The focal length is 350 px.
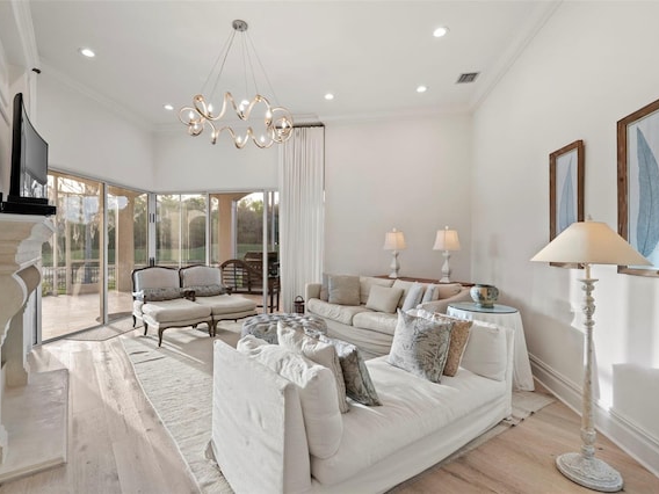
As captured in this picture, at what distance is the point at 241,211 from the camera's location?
20.4ft

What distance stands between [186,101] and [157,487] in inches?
192

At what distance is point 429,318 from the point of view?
2.49 metres

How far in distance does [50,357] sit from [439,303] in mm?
4265

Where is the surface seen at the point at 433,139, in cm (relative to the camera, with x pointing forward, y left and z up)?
(541, -158, 164)

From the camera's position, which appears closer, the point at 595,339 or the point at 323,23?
the point at 595,339

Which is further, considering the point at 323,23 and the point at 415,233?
the point at 415,233

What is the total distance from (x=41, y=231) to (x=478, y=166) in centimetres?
494

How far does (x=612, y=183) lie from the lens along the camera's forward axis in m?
2.39

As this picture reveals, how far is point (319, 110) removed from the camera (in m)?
5.49

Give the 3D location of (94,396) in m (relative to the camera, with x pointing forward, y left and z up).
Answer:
(2.88, 1.96, -1.25)

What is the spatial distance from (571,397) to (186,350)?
377 centimetres

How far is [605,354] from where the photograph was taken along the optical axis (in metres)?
2.43

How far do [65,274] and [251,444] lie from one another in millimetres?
4444

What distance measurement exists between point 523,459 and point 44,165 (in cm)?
424

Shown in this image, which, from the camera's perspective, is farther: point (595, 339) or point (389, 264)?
point (389, 264)

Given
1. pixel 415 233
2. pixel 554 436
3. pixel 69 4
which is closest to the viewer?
pixel 554 436

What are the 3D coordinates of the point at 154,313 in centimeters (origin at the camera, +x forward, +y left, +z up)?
(417, 211, -80)

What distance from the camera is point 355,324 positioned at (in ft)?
13.7

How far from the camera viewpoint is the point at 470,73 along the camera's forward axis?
14.2 ft

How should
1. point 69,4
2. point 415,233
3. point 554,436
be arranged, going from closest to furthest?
point 554,436 < point 69,4 < point 415,233

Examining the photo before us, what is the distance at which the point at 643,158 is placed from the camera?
6.87ft

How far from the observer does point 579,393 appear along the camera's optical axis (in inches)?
106
